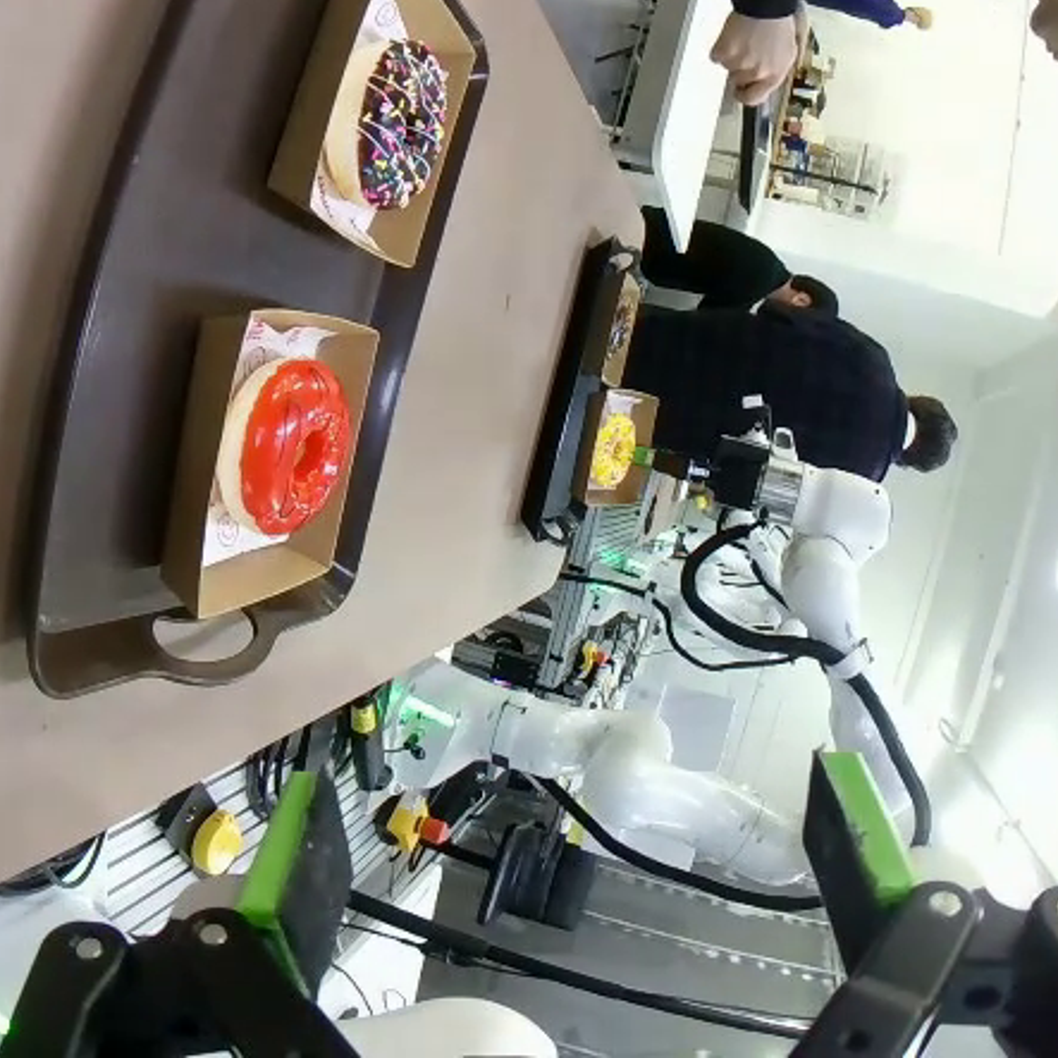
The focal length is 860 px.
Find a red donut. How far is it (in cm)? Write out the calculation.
Position in the image: (287, 419)
Edge pixels: (267, 533), (302, 359)
Apparent size = √((302 - 267)² + (533 - 359)²) = 177 px
Physical size ≈ 8.8 cm
Distance from the camera = focal length · physical size / apparent size = 860 · 8.8 / 177 = 42.8 cm
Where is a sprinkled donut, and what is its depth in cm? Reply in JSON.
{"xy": [392, 96], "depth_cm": 39.8}
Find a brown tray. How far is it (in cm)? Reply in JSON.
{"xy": [192, 240], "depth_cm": 34.2}
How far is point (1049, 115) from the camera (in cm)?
422.3
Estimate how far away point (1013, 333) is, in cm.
469.4
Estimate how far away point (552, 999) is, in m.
3.811
